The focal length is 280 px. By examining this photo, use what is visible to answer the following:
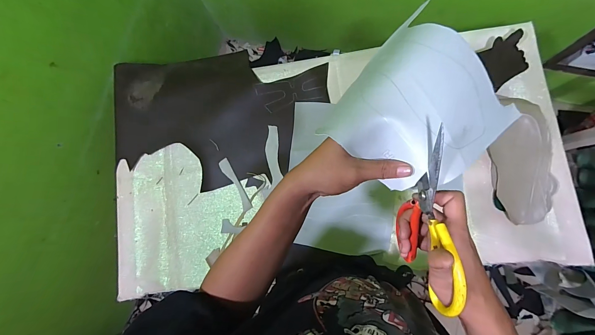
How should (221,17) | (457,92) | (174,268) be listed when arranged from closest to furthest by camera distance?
(457,92), (174,268), (221,17)

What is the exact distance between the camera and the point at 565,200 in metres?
0.651

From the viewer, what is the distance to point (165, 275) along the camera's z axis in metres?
0.771

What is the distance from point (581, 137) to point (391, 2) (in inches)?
31.75

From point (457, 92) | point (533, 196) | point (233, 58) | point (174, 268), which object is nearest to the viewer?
point (457, 92)

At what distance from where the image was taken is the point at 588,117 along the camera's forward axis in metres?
1.287

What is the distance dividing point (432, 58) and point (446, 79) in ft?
0.094

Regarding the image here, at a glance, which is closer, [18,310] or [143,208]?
[143,208]

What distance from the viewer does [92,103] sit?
0.943 m

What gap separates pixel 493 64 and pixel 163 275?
100.6cm

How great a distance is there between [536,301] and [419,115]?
143.9 centimetres

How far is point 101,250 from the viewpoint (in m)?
1.171

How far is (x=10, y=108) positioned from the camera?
764mm

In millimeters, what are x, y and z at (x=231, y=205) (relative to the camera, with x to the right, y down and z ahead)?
(-182, 106, 769)

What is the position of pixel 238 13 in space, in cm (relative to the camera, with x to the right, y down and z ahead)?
(-29.5, -76.5, 138.1)

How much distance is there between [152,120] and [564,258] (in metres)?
1.111

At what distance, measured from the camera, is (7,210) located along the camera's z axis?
2.793 ft

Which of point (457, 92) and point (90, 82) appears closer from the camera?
point (457, 92)

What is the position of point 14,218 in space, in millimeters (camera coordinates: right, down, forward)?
(-895, 160, 877)

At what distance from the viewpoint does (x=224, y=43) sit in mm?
1561

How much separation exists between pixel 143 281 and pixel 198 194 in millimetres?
290

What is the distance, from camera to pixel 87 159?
0.989m

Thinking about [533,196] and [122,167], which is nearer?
[533,196]
